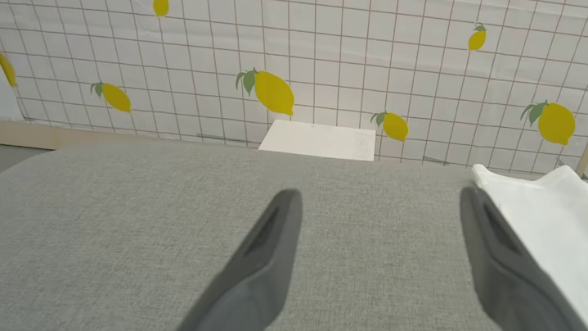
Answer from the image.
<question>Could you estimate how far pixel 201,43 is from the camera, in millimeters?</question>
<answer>829 millimeters.</answer>
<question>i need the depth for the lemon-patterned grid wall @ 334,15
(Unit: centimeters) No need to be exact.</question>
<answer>75 centimeters.</answer>
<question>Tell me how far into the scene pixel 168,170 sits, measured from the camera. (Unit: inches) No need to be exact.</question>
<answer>14 inches.</answer>
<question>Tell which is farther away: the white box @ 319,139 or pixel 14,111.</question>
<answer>Pixel 14,111.</answer>
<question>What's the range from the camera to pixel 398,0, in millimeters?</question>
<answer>706 millimeters.</answer>
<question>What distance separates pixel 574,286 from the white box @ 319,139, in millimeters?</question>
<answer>638 millimeters.</answer>
